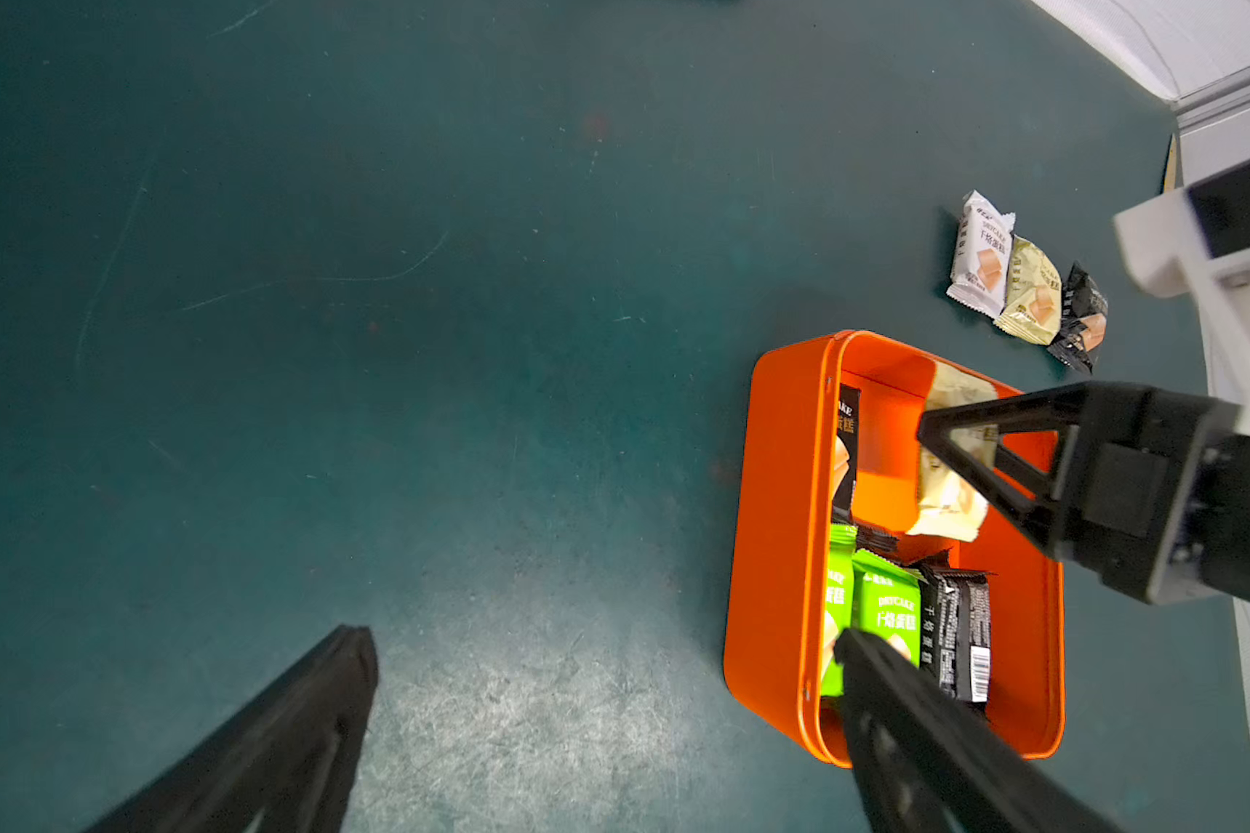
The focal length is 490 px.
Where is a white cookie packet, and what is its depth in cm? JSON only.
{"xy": [984, 232], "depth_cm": 36.0}
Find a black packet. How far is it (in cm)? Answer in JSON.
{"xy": [1080, 335], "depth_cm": 40.1}
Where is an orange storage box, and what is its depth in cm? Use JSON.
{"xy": [799, 374], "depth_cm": 24.0}
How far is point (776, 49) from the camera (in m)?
0.316
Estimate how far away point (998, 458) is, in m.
0.237
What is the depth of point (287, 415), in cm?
18.9
